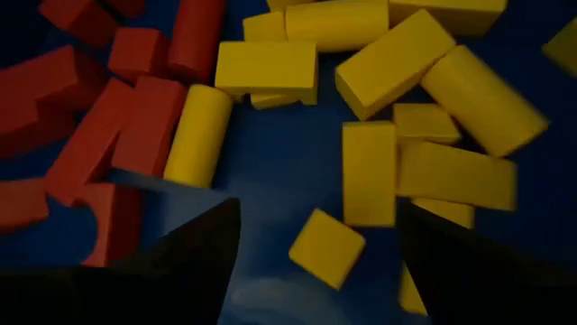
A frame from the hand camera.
tool tip to the yellow blocks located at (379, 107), distance please
No need to be exact. Reply in plain English.
About 9 cm from the yellow blocks.
